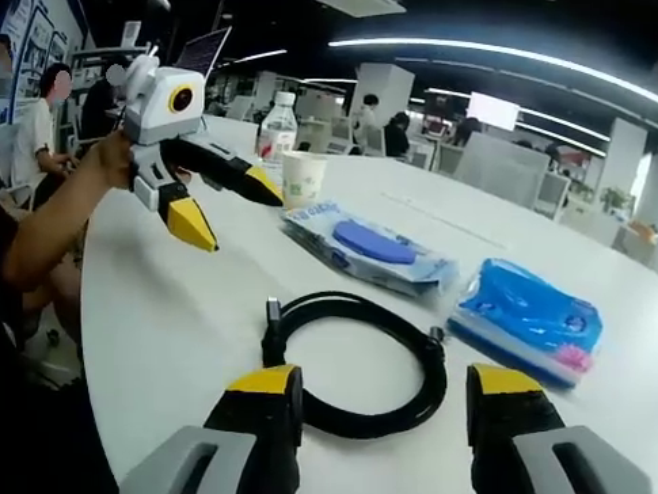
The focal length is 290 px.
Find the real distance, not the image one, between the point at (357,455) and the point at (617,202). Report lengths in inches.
153.7 in
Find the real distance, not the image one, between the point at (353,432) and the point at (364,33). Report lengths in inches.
207.1 in
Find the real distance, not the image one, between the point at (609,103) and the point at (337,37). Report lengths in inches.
199.4 in
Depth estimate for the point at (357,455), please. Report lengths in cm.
12.5 cm
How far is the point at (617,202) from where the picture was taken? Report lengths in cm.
207.0 cm
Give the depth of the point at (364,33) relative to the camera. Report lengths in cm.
386.2 cm
